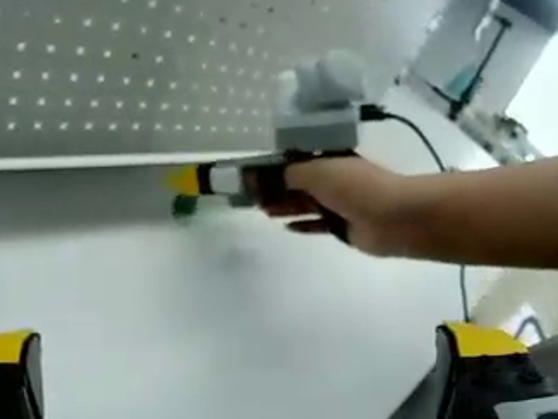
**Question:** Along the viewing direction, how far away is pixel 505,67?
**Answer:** 4.247m

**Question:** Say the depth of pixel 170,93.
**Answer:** 0.338m

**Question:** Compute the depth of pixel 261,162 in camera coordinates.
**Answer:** 0.280m

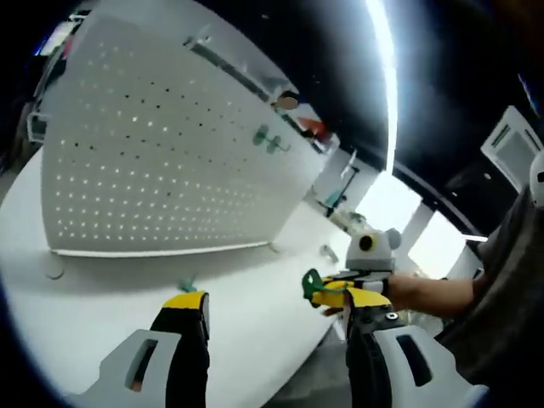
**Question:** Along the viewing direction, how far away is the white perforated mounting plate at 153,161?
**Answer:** 0.219m

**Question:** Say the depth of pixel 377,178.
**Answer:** 4.843m

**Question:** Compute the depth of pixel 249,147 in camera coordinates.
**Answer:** 0.340m

